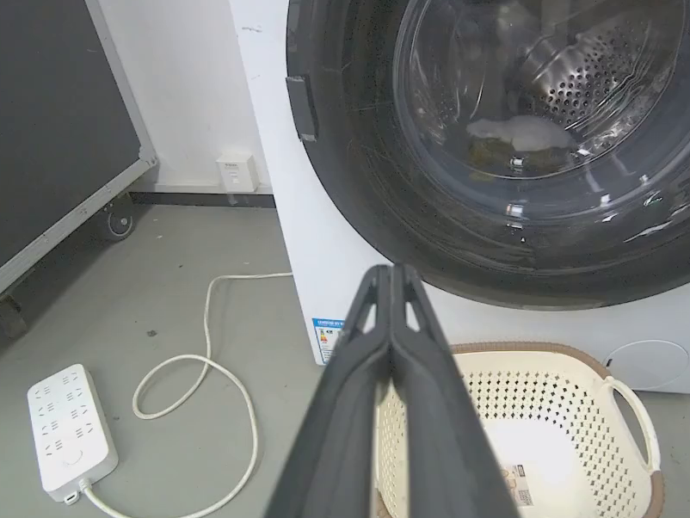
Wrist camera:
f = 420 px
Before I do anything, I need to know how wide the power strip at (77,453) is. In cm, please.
10.7 cm
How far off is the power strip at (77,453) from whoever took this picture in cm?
61.2 cm
